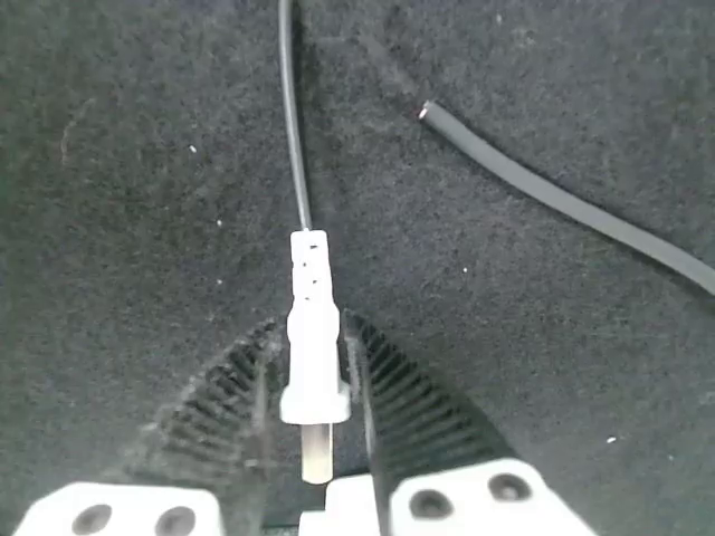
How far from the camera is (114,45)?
108 millimetres

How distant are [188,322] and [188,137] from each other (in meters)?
0.048

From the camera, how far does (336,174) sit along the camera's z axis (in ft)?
0.388

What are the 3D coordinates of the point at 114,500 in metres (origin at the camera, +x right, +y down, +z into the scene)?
(-0.037, 0.034, 0.074)

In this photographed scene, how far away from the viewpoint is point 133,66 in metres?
0.110

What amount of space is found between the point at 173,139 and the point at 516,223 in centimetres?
8.3

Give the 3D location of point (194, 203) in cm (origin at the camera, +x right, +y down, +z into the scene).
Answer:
(-4.2, -1.6, 12.2)

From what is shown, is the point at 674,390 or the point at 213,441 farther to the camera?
the point at 674,390

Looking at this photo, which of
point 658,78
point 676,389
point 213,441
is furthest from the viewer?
point 676,389

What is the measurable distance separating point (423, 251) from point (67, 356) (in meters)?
0.100

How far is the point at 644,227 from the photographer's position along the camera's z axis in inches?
4.83

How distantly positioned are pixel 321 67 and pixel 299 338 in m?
0.061

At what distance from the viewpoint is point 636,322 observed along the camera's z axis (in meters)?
0.132

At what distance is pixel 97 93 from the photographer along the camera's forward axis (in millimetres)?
112

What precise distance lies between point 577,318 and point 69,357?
0.136m

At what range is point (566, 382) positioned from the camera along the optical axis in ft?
0.456

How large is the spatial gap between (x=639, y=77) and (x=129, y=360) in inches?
5.67

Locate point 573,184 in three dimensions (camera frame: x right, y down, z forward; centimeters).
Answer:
(4.9, -2.0, 11.9)

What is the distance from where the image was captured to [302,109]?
113 mm

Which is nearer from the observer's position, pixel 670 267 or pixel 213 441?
pixel 213 441

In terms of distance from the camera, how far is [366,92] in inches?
4.40

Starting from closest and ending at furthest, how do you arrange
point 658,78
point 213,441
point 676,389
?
point 213,441 < point 658,78 < point 676,389

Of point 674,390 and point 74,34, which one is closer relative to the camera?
point 74,34
